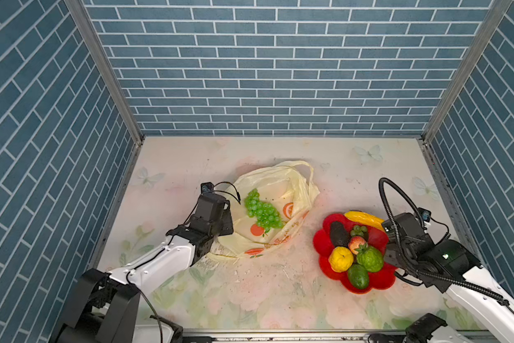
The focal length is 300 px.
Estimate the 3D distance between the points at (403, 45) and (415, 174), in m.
0.46
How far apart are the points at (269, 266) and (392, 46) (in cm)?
78.9
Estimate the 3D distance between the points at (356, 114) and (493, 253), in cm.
63.4
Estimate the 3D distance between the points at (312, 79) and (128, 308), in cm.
87.9
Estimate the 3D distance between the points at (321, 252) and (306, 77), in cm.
58.6
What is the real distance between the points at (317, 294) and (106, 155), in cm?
82.4
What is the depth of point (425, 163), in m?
1.18
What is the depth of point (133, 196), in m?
1.07
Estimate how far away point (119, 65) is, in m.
1.01
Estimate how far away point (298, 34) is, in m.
0.94
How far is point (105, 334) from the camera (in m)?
0.42
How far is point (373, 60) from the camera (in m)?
1.01
